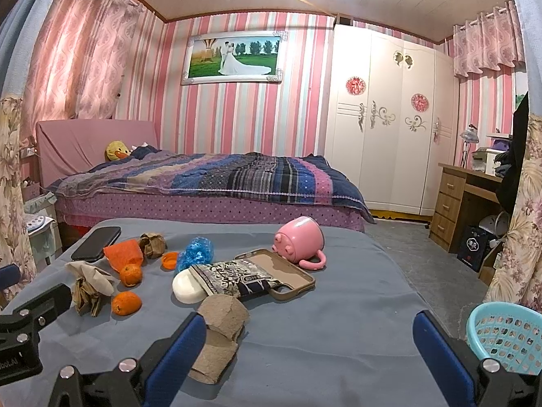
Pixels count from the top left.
Question: How much distance lies between the brown phone case at [292, 277] and the brown paper at [217, 352], point to point? No need to be exact. Say it as you would aloud.
Answer: twenty centimetres

Question: How much distance lies between the pink pig mug at [299, 240] and the black phone at [102, 237], point to point? No need to be exact. Say it as you would aloud.
Answer: forty-five centimetres

Question: To pick up the pink pig mug, how wide is it across? No need to be exact. Say it as you would aloud.
Answer: nine centimetres

Question: Which object, the brown paper at [217, 352] or the brown phone case at [292, 277], has more distance to the camera?
Answer: the brown phone case

